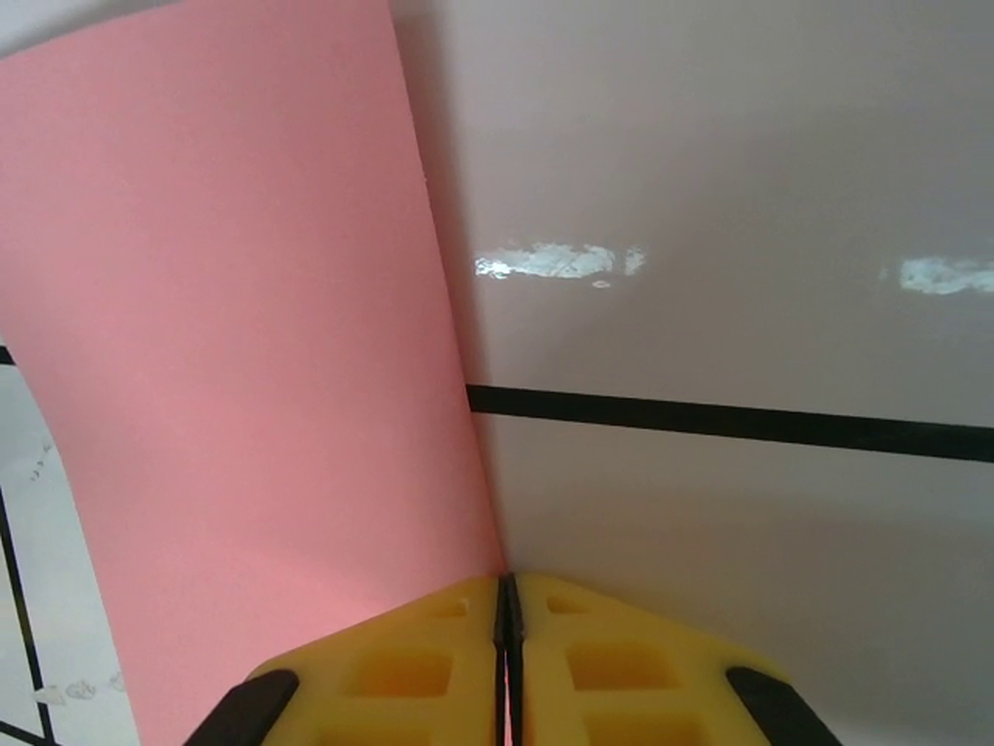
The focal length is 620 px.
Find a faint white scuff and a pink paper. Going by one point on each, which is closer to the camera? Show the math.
Faint white scuff: at (536, 260), depth ≈ 8.0 cm
Pink paper: at (225, 319), depth ≈ 10.1 cm
Depths: 8.0 < 10.1
Closer: faint white scuff
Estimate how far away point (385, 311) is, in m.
0.090
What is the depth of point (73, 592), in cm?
13.4
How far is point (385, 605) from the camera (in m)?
0.103
